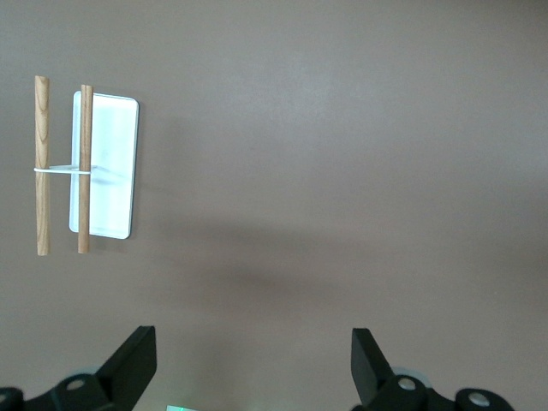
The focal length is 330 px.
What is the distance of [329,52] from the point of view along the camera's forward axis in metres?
0.522

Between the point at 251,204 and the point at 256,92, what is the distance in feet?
0.605

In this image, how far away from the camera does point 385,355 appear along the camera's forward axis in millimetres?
608

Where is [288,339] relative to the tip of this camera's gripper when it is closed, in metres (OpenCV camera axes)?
(0.031, 0.178, 0.445)

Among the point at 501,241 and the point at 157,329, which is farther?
the point at 157,329

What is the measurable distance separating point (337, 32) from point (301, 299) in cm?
44.8

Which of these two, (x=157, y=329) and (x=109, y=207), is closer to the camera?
(x=109, y=207)

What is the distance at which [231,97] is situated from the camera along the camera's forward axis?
0.540 m

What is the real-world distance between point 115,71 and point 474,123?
23.29 inches

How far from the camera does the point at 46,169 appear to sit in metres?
0.433

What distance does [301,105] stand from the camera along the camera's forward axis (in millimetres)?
538

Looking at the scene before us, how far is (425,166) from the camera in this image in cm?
54.7

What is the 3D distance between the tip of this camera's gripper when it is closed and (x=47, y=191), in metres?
0.419

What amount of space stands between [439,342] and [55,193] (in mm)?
738

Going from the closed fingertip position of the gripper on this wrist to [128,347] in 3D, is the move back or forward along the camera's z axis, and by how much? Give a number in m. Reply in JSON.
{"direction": "back", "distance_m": 0.036}

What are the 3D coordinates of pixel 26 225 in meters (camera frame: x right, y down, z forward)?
(-0.449, 0.030, 0.591)

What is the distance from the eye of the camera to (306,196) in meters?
0.563

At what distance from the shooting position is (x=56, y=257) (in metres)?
0.600

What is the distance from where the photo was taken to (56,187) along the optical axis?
1.897 feet

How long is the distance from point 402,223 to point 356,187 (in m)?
0.101

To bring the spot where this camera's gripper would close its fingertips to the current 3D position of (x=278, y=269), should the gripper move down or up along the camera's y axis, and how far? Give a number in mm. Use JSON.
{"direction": "down", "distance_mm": 44}

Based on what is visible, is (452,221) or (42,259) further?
(42,259)

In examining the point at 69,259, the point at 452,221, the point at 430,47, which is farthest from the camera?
the point at 69,259

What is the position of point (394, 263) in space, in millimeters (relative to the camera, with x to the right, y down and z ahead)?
(205, 94, 577)

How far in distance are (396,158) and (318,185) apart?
13.5 cm

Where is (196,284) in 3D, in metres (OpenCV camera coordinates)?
(-0.145, 0.136, 0.598)

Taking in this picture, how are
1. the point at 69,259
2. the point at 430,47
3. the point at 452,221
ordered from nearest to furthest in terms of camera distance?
the point at 430,47
the point at 452,221
the point at 69,259
